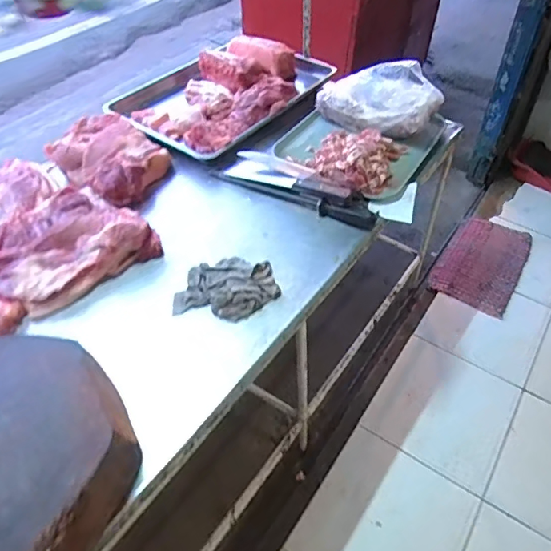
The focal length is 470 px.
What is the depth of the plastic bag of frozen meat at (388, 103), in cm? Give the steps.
Edges: (332, 121), (433, 84)
Physical size ≈ 27.9 cm
Size in the image = √((433 - 332)² + (121 - 84)²) = 108 px
Distance = focal length · physical size / size in the image = 470 · 27.9 / 108 = 121.4 cm
